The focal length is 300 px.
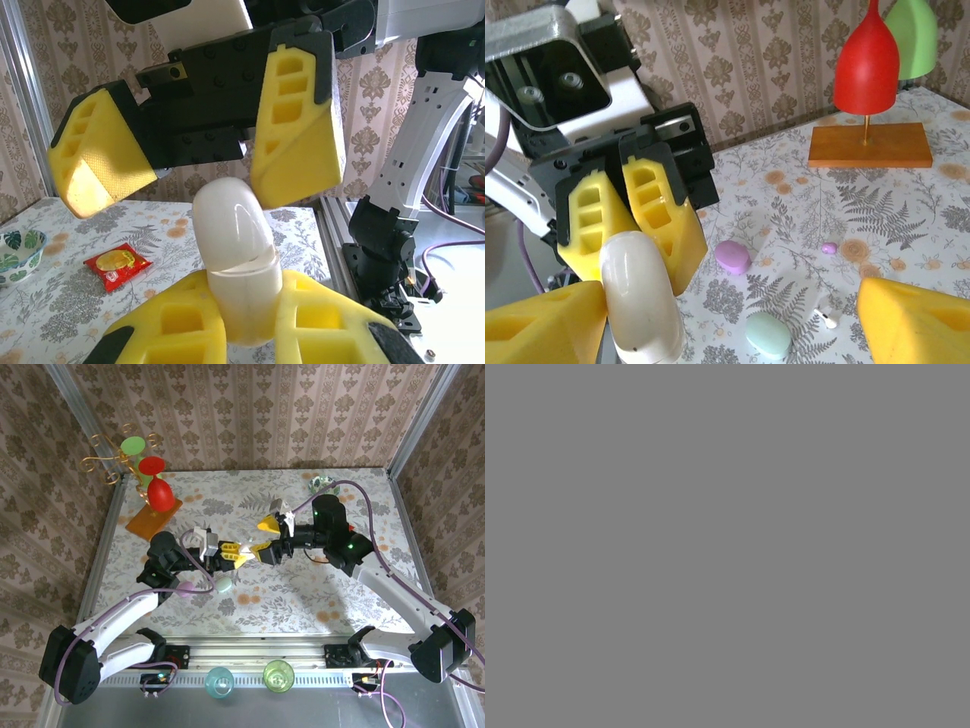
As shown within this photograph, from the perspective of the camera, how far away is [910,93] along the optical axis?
2.311 ft

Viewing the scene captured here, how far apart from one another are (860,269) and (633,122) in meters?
0.37

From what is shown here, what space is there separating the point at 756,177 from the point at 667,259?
0.50 meters

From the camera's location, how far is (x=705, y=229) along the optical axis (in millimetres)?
535

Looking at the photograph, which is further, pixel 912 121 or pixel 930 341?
pixel 912 121

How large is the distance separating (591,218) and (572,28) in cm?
8.1

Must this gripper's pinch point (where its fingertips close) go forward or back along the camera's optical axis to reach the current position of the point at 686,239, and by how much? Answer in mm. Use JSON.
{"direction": "forward", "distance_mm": 31}

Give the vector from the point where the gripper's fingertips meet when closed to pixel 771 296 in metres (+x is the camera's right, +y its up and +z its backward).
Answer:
(0.058, -0.124, -0.319)

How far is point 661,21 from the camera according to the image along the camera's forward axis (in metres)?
0.59

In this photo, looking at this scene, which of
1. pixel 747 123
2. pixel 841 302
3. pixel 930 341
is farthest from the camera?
pixel 747 123

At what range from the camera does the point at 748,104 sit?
2.424 feet

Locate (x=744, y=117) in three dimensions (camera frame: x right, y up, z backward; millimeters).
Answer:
(36, 165, -758)

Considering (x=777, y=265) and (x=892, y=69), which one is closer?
(x=892, y=69)

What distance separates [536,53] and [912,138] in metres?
0.61

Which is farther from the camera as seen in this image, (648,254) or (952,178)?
(952,178)

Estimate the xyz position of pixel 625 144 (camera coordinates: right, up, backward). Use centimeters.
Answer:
(-5.5, 2.0, -15.5)

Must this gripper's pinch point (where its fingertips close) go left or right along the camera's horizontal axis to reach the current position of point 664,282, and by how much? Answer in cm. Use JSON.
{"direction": "left", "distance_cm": 2.3}

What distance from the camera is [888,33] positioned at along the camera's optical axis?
1.149 feet

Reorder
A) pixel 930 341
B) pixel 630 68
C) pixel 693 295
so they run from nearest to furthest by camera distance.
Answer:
pixel 930 341, pixel 630 68, pixel 693 295

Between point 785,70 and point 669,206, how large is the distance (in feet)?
2.16

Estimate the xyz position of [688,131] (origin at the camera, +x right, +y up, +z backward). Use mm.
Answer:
(-25, 30, -179)

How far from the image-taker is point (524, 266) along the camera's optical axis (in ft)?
1.88

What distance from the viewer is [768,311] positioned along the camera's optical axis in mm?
397

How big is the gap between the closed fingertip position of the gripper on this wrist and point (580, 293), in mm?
44

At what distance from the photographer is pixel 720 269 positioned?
466mm

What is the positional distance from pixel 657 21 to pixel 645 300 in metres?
0.62

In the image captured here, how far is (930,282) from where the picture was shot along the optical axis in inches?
14.75
